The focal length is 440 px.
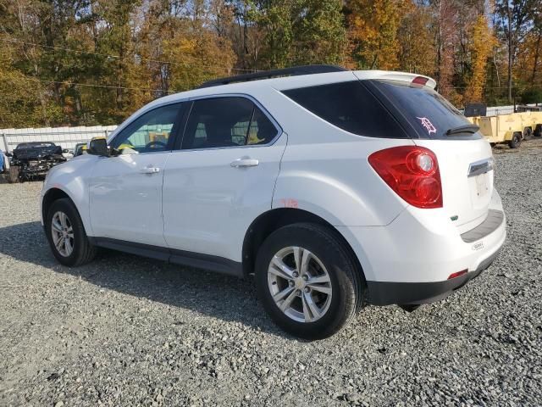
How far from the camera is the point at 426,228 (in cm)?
261

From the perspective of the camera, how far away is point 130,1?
109ft

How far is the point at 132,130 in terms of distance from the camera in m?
4.44

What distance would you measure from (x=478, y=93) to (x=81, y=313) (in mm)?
55479

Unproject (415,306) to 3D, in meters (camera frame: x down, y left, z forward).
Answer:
(0.74, -1.04, 3.15)

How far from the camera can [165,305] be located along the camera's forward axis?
3.86m

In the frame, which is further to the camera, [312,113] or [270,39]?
[270,39]

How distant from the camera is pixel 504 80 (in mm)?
54094

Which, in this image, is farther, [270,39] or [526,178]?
[270,39]

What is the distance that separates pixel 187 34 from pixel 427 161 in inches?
1605

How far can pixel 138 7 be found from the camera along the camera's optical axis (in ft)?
112

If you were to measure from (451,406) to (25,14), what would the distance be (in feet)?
127

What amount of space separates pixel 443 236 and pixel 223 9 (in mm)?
46016

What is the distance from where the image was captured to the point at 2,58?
29812mm

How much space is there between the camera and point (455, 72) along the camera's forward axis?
51719 millimetres

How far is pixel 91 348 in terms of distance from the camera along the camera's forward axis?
10.3 feet

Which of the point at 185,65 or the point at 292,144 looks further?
the point at 185,65

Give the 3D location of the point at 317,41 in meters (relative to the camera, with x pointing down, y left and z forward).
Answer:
(-13.86, -3.94, 37.41)

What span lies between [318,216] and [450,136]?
1.03 metres

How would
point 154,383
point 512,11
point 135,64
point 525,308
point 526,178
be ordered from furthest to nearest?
point 512,11
point 135,64
point 526,178
point 525,308
point 154,383

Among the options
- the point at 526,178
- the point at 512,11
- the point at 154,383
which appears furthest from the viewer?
the point at 512,11

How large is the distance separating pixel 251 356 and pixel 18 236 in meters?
5.41

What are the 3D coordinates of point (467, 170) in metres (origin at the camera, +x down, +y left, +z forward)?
(-0.21, -1.29, 2.88)
